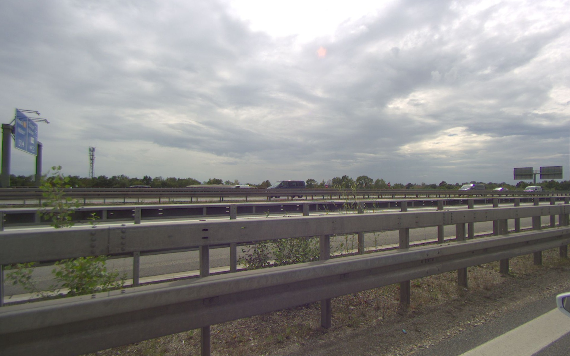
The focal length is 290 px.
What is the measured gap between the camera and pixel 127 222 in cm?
368

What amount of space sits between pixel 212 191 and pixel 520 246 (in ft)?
59.3

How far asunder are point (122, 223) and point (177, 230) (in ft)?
14.7

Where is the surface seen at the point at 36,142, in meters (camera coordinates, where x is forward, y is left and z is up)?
(42.07, 36.06, 5.15)

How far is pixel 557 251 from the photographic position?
21.1 ft

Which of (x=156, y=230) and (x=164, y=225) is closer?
(x=156, y=230)

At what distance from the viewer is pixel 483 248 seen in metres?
4.20

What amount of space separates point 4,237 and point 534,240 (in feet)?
36.3

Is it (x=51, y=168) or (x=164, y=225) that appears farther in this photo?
(x=164, y=225)

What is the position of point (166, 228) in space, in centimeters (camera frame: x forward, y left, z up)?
(853, 352, -137)

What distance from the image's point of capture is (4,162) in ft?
96.9

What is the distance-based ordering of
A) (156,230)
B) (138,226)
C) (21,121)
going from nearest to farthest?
(156,230) → (138,226) → (21,121)

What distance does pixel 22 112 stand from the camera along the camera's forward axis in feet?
110

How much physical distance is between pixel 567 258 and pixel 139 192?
63.3ft

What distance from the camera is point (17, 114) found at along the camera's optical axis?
105 ft

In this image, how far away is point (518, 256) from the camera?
19.4 feet

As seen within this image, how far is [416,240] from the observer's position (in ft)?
24.1

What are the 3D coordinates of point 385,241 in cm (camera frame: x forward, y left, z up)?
(751, -253, -151)

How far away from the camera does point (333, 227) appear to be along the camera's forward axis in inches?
118

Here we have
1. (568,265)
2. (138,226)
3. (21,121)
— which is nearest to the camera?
(568,265)

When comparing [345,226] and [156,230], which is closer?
[345,226]

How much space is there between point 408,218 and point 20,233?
29.7 ft

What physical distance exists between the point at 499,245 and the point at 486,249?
58 cm
